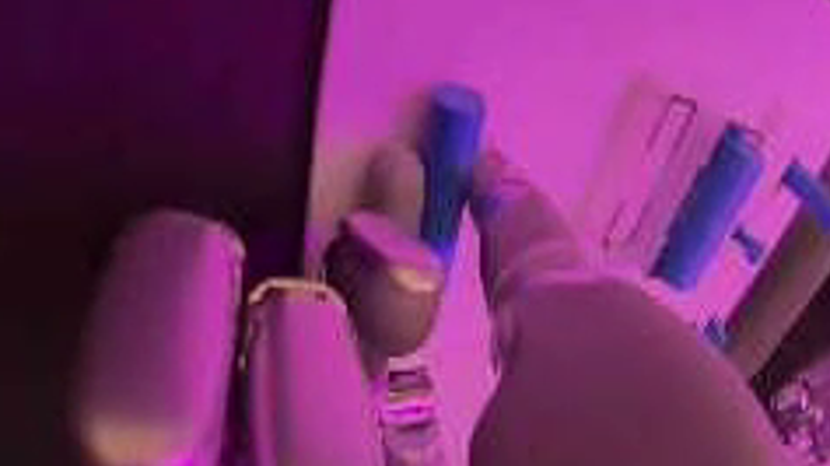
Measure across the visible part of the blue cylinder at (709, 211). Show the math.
True size ≈ 6.3 cm
Endpoints: (673, 285), (748, 134)
Apparent size = √((748 − 673)² + (285 − 134)²) = 169 px
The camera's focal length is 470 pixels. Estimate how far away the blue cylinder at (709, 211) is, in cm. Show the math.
Distance from the camera = focal length × true size ÷ apparent size = 470 × 6.3 ÷ 169 = 17.5 cm
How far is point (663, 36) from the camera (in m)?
0.147
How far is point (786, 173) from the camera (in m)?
0.256
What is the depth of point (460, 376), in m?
0.205
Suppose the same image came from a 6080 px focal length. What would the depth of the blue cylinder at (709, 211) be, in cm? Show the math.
Distance from the camera = focal length × true size ÷ apparent size = 6080 × 6.3 ÷ 169 = 226.7 cm
